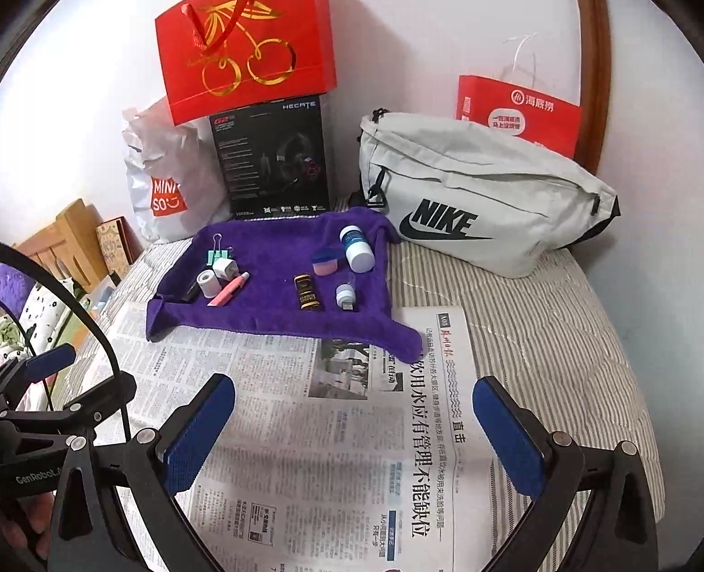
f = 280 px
Distance of pixel (294,147) from the lens? Answer in centimetres. 44.3cm
Which object lies further away from the lens, pixel (392,352) or pixel (341,101)? Pixel (341,101)
pixel (155,106) vs pixel (560,183), which is further away Pixel (155,106)
